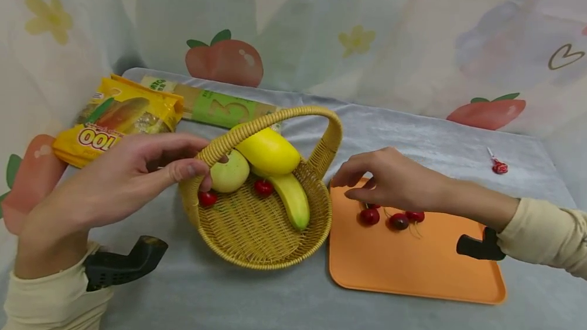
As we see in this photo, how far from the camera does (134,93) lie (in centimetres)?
44.7

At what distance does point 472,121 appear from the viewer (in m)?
0.694

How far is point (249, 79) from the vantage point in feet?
2.012

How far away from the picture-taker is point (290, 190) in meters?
0.449

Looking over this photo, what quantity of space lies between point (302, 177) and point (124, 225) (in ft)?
0.914

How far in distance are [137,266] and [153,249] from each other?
0.019 meters

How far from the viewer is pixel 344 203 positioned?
1.692 feet

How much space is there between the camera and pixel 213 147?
24.3cm

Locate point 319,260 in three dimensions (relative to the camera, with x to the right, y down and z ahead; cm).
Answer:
(4.0, 16.6, 44.4)

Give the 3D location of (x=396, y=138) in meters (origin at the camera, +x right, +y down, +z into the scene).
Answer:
(0.225, -0.065, 0.628)

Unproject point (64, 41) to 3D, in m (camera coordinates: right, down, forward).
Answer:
(-0.347, -0.207, 0.420)

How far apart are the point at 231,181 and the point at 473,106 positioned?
58.4cm

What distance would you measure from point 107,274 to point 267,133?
27.0 centimetres

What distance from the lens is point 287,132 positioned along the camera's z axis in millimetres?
571

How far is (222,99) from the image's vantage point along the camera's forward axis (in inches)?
21.72

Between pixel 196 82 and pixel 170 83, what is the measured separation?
2.56 inches

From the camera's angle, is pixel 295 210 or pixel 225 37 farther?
pixel 225 37

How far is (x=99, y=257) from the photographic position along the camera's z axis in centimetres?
24.4

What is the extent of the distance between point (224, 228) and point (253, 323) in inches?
5.81
